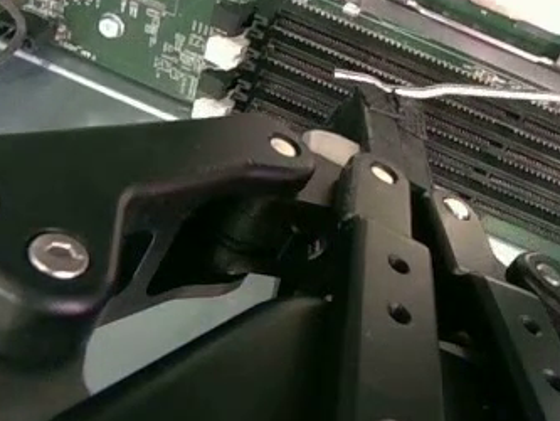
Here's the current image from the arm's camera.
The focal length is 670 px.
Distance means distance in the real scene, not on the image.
The direct distance between the spot at pixel (x=480, y=44) and the spot at pixel (x=318, y=293) works out to 98 mm.
The direct distance between the spot at pixel (x=69, y=196) and the spot at pixel (x=165, y=251) works out to 27 mm.
The direct distance between the spot at pixel (x=517, y=369) and the spot at pixel (x=322, y=275) works out to 30 mm.
